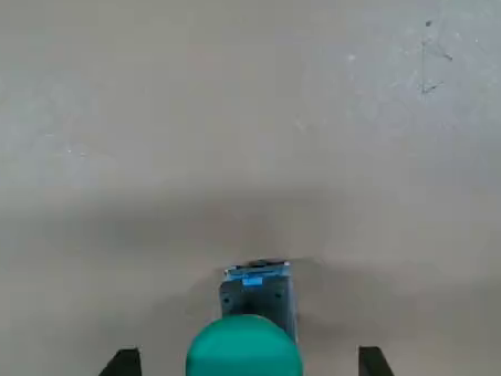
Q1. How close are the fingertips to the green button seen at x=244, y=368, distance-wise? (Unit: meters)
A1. 0.020

